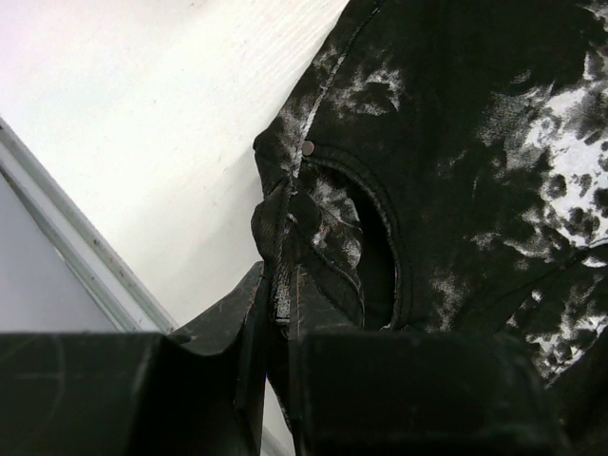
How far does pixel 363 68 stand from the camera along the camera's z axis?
0.212 m

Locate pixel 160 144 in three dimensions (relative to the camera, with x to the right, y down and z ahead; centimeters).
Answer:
(-9.1, -5.8, 24.9)

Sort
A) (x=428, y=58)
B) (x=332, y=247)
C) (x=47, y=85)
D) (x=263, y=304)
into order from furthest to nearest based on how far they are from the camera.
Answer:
(x=47, y=85)
(x=428, y=58)
(x=332, y=247)
(x=263, y=304)

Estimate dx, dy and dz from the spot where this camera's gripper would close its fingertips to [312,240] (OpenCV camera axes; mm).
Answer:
(12, -13, 8)

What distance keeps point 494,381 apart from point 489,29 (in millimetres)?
241

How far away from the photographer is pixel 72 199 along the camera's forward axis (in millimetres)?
260

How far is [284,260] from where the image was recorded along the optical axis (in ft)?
0.486

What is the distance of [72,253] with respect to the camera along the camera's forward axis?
26.1 cm

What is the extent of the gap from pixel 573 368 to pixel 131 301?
0.262 metres

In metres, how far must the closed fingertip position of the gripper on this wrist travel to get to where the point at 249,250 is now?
0.090

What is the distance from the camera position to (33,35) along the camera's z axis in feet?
0.877

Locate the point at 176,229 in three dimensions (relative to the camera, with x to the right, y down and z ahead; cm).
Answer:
(-7.9, -0.1, 24.4)

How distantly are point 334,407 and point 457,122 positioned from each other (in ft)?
0.703

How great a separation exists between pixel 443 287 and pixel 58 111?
280 millimetres

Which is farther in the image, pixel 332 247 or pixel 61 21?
pixel 61 21

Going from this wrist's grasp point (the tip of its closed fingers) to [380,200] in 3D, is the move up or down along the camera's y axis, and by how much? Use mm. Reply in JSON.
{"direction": "up", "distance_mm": 33}

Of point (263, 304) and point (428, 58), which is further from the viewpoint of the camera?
point (428, 58)

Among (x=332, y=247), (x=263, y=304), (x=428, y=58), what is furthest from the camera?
(x=428, y=58)

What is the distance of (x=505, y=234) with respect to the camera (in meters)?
0.200

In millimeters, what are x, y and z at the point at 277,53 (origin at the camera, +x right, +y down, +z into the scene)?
(-12, -114, 238)

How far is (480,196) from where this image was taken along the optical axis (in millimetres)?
204

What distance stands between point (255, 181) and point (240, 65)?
0.255ft

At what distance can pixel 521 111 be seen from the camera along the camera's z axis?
8.10 inches

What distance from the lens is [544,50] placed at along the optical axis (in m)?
0.206

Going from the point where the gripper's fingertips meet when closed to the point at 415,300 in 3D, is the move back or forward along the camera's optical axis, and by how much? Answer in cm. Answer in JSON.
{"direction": "forward", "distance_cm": 4.7}
